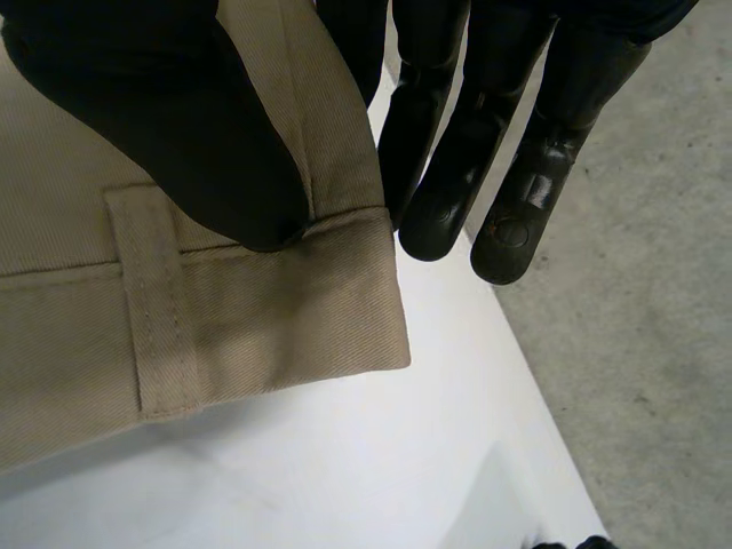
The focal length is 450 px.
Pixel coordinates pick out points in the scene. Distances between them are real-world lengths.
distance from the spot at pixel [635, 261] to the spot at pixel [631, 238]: 0.027 meters
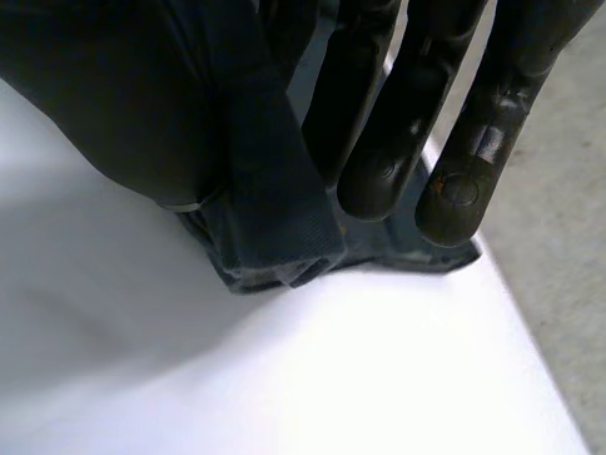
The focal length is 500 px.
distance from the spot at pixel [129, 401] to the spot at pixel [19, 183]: 0.084 meters
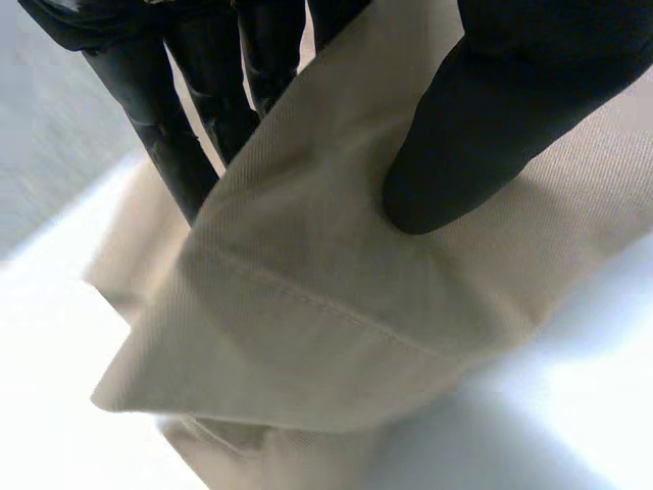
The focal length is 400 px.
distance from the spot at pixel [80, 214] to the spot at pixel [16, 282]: 0.180 meters
